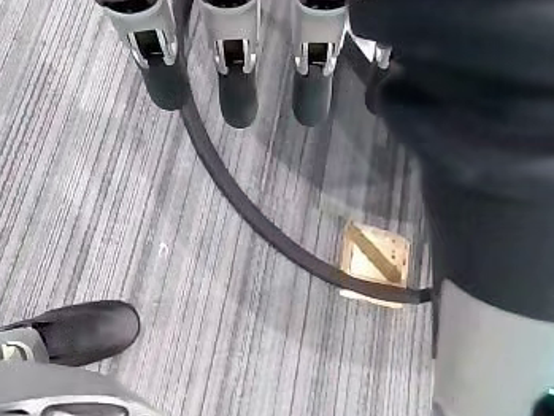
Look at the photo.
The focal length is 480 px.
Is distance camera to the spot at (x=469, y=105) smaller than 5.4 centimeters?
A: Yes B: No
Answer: B: No
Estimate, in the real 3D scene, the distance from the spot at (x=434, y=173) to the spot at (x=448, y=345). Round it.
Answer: 4 centimeters
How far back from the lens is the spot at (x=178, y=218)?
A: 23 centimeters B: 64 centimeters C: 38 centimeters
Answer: B: 64 centimeters
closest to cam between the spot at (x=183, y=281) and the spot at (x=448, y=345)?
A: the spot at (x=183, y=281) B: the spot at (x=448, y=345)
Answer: B: the spot at (x=448, y=345)
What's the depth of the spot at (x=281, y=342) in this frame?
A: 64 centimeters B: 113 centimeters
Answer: A: 64 centimeters
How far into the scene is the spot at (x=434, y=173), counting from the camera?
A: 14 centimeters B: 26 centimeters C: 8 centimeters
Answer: C: 8 centimeters
